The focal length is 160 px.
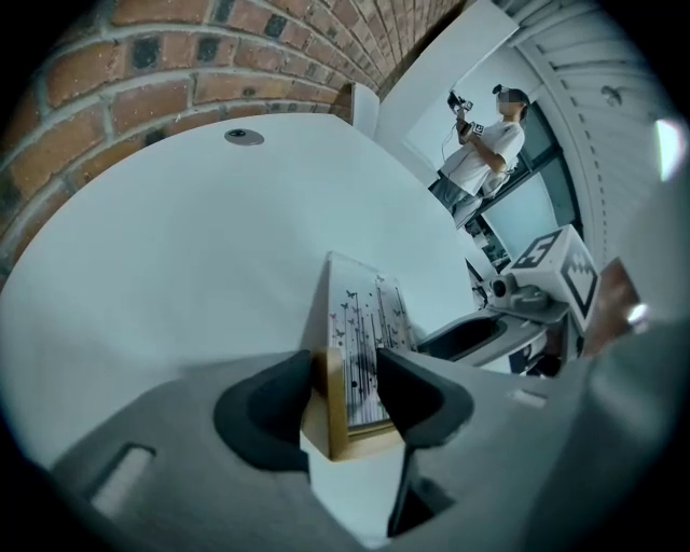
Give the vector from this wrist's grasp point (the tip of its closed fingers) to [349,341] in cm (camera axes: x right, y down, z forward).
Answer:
(-0.2, 0.2, 1.7)

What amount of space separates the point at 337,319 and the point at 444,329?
4.74 inches

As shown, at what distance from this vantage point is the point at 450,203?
41.22 inches

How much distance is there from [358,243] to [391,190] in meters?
0.224

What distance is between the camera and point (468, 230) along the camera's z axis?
2.288 metres

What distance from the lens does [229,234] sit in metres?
0.118

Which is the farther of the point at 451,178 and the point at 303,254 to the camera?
the point at 451,178

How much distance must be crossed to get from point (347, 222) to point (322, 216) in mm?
34

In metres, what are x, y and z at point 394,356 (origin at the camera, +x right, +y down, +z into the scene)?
(0.028, 0.046, 0.082)

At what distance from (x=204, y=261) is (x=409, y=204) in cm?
39.2

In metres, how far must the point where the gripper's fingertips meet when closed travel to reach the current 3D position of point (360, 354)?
0.020

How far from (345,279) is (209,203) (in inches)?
5.76

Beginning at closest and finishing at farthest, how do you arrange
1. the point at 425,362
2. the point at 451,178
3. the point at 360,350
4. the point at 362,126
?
the point at 425,362, the point at 360,350, the point at 362,126, the point at 451,178

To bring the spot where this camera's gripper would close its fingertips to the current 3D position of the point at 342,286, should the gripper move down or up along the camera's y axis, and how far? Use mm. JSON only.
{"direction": "up", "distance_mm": 42}

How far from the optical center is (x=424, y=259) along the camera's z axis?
269mm

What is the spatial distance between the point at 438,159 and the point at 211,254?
7.313 ft

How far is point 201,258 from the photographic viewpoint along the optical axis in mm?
99

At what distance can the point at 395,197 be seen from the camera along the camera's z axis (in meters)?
0.324

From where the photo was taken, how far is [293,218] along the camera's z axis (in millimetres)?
161

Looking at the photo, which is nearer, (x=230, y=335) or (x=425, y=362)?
(x=425, y=362)

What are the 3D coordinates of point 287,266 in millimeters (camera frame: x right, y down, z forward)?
(-47, -5, 135)

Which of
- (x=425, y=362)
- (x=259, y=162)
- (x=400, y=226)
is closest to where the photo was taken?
(x=425, y=362)

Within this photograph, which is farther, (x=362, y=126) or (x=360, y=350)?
(x=362, y=126)

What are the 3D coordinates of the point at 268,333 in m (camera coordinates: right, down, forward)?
(-0.052, 0.043, 0.105)

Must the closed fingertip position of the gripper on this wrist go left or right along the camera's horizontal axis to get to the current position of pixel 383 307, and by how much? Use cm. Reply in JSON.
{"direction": "right", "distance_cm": 3.0}

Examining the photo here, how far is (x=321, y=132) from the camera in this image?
31.1 centimetres

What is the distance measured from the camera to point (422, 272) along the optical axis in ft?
0.807
